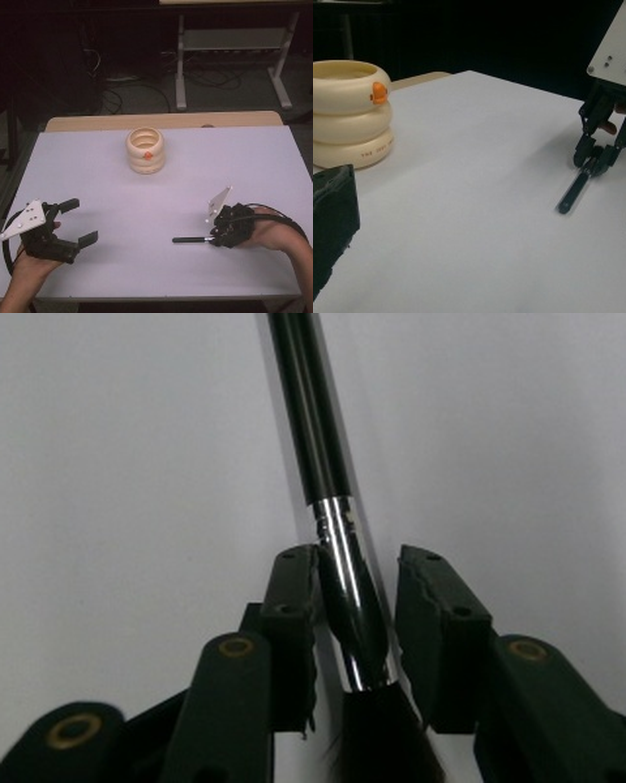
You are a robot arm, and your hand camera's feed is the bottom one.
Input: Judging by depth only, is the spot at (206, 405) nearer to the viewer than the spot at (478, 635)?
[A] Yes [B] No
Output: B
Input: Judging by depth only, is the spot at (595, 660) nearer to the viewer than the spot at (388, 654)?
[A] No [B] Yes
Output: A
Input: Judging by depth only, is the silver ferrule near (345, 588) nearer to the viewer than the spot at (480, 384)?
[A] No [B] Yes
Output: B
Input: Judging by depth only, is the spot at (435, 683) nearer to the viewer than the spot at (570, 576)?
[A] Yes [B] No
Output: A
